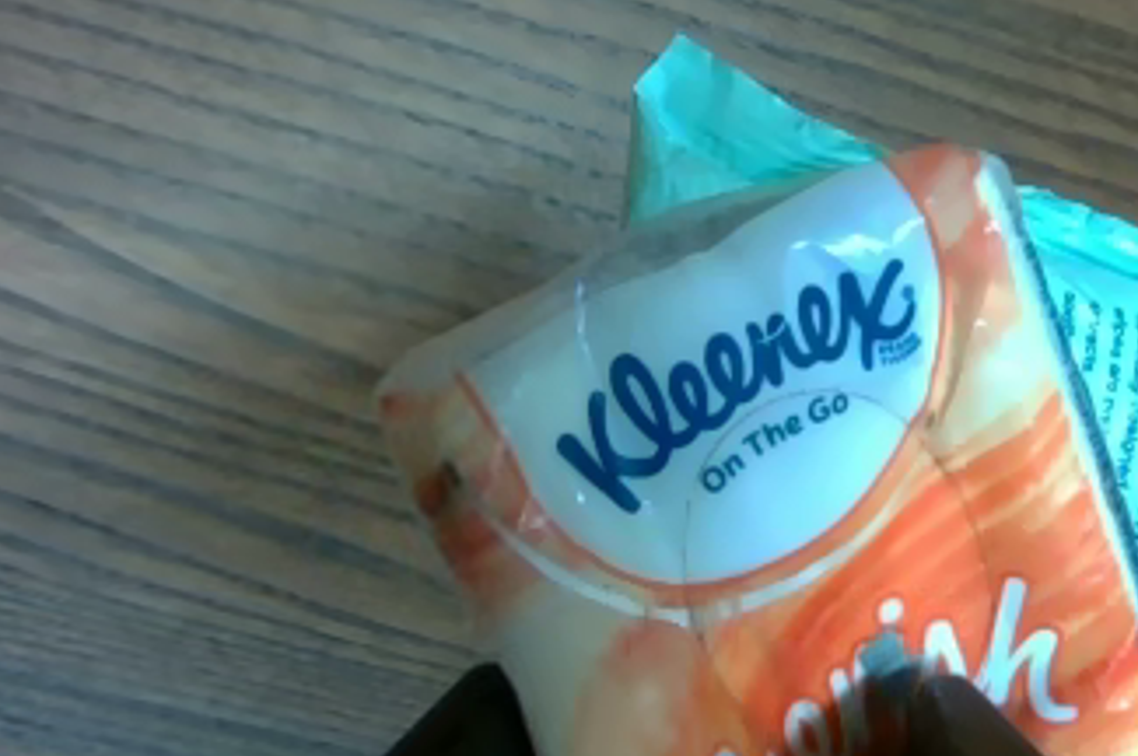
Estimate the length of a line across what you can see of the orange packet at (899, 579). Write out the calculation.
Actual span ≈ 5.0 cm
Edge pixels: (522, 706), (1120, 506)
Span in pixels = √((1120 - 522)² + (706 - 506)²) = 631 px
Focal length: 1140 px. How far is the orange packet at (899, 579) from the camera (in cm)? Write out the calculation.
Distance from the camera = focal length × actual span / span in pixels = 1140 × 5.0 / 631 = 9.0 cm
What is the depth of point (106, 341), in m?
0.188
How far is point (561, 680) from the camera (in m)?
0.081
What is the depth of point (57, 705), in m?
0.185
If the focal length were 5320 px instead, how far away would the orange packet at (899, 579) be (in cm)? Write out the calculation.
Distance from the camera = focal length × actual span / span in pixels = 5320 × 5.0 / 631 = 42.2 cm
